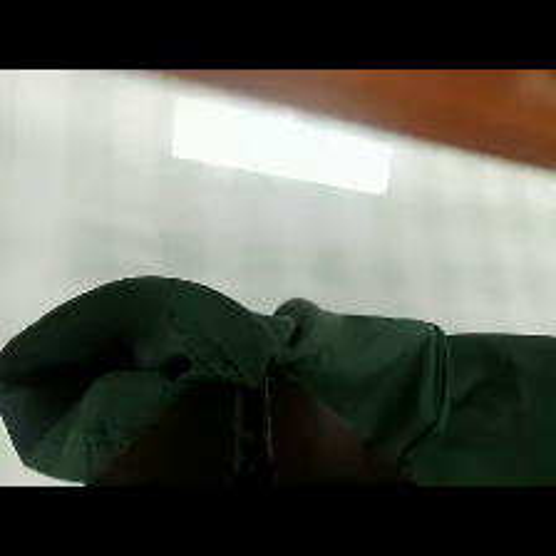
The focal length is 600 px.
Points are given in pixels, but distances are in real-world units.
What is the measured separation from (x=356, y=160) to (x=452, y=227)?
0.145 metres

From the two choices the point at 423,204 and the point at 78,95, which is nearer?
the point at 78,95

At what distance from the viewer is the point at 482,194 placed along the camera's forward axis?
0.719 metres

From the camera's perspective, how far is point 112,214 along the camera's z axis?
0.479 meters

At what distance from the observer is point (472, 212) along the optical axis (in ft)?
2.304

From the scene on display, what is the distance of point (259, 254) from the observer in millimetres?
540

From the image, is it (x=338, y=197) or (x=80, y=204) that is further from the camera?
(x=338, y=197)

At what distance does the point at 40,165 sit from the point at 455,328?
1.452 ft

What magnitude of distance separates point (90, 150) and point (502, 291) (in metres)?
0.485

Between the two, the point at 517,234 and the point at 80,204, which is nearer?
the point at 80,204

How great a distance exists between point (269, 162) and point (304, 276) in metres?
0.114

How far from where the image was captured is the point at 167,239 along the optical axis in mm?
498

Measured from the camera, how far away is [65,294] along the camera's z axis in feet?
1.467

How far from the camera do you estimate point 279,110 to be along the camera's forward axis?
0.588 meters

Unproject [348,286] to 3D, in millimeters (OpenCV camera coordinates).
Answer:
(88, -1, 583)

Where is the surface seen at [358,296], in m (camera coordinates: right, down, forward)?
(0.098, 0.009, 0.586)

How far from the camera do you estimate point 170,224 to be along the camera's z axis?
0.502 metres

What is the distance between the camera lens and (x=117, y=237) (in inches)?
18.78

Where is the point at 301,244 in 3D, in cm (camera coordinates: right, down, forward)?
(4.0, -4.1, 56.6)

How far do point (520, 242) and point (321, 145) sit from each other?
0.987 ft
